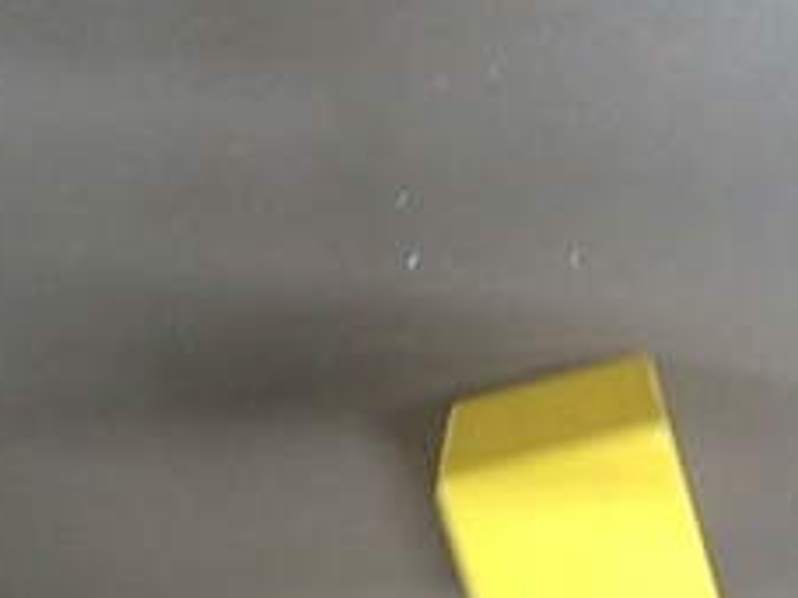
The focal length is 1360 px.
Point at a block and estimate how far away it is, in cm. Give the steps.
Location: (568, 512)
Opposite edges: (457, 559), (687, 496)
Size in pixels = √((687 - 457)² + (559 - 496)²) = 238 px
Physical size ≈ 4.9 cm
Depth = focal length × physical size / size in pixels = 1360 × 4.9 / 238 = 28.0 cm
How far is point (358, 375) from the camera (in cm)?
32.6
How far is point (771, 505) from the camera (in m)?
0.329
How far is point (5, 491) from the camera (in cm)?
33.4
